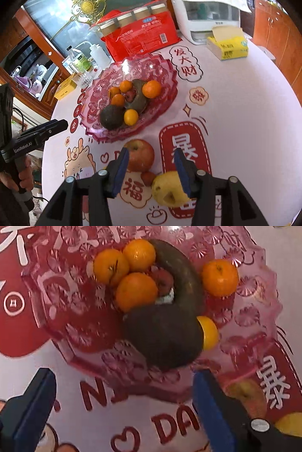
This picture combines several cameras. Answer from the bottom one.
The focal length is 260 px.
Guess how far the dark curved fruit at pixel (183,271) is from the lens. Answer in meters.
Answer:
0.293m
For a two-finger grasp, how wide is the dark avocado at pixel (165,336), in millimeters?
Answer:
62mm
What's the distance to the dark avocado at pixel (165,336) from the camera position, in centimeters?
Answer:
20.6cm
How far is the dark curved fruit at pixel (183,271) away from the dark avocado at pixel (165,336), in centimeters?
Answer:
11.5cm
